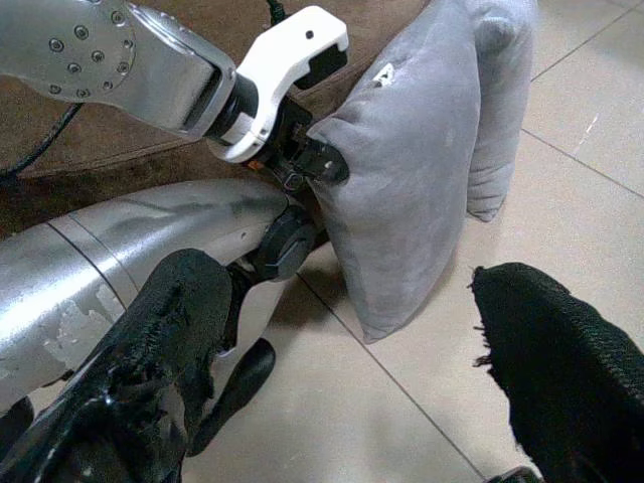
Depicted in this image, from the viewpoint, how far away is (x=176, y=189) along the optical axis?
34.3cm

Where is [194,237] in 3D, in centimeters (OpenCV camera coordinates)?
(-9.9, -0.1, 32.5)

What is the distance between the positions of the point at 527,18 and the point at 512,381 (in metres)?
0.504

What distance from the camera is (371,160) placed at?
0.360 m

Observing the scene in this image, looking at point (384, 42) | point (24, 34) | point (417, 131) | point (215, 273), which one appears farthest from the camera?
point (384, 42)

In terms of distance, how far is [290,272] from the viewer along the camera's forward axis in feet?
1.475

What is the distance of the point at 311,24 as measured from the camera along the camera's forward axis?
27.7cm

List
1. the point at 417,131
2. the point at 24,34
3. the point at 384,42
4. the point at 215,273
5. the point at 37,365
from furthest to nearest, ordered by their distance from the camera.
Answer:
the point at 384,42
the point at 417,131
the point at 37,365
the point at 24,34
the point at 215,273

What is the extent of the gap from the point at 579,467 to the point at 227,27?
441 mm

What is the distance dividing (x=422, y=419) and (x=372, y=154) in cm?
41.0

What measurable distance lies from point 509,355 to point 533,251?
681mm

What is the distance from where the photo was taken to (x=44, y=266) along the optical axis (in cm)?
24.3

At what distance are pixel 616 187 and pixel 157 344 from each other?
89.5 centimetres

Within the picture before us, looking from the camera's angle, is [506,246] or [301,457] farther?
[506,246]

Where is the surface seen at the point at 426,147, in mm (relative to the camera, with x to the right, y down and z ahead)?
(101, -87, 391)

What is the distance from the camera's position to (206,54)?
0.234 meters

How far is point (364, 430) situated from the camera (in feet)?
1.907

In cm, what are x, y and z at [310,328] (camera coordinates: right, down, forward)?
(-1.6, 14.5, 66.5)

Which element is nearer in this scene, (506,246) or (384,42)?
(384,42)

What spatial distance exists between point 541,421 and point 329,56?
0.875 feet

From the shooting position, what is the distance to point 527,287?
3.20 inches

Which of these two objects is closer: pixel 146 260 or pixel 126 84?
pixel 126 84

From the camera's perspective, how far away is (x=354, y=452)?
0.568m
